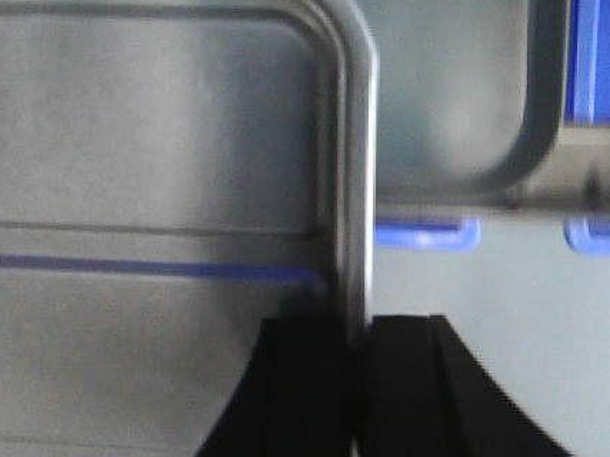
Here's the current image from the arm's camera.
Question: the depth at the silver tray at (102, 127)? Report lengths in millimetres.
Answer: 126

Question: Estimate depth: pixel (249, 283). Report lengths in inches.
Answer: 5.0

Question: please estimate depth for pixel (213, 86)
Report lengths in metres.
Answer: 0.120

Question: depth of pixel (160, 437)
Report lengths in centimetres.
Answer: 14.0

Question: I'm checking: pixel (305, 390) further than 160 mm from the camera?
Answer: no

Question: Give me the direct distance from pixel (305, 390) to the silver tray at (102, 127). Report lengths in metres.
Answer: 0.062

